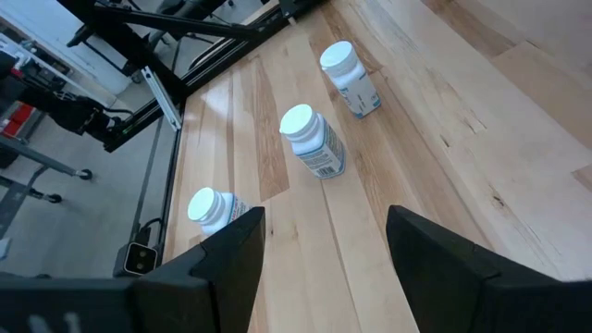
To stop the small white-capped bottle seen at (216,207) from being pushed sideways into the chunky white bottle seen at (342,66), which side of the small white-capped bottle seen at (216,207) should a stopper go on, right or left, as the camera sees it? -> right
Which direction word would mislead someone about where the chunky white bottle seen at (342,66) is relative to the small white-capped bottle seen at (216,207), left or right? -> left
